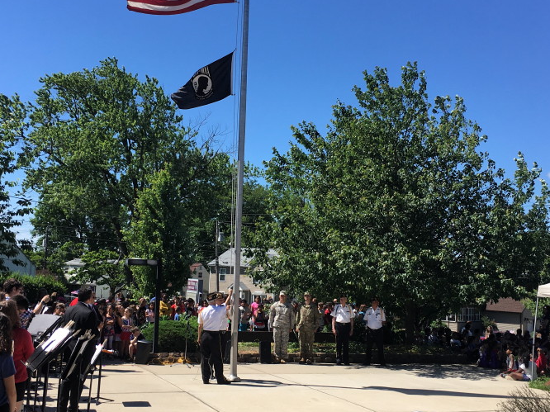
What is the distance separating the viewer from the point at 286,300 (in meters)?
17.2

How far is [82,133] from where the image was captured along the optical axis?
40048mm

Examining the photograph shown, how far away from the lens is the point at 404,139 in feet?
64.0

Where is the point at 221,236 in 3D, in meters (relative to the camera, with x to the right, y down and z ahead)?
(-4.79, 2.75, 58.35)

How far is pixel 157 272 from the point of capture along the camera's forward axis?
16.5 metres

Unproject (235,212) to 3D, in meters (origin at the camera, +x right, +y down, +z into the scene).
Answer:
(-0.82, 0.14, 13.64)

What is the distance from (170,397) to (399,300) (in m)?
9.66

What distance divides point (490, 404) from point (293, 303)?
758 centimetres

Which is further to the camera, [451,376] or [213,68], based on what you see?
[451,376]

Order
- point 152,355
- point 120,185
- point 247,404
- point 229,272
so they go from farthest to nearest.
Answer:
1. point 229,272
2. point 120,185
3. point 152,355
4. point 247,404

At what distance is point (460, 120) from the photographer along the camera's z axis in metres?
19.4

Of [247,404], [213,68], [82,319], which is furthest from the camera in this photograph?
[213,68]

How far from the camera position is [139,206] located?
74.7 ft

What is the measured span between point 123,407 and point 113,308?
664cm

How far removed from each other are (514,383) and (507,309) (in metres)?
39.0

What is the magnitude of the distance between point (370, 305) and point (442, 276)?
2754 millimetres

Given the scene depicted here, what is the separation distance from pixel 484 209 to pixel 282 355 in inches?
274

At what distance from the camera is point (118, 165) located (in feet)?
135

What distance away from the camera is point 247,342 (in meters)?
20.5

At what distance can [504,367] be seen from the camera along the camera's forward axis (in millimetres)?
18229

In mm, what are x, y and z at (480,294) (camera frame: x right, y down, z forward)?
(5536, 2386, 17631)

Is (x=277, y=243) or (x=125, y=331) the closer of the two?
(x=125, y=331)

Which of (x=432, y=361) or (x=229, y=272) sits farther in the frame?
(x=229, y=272)
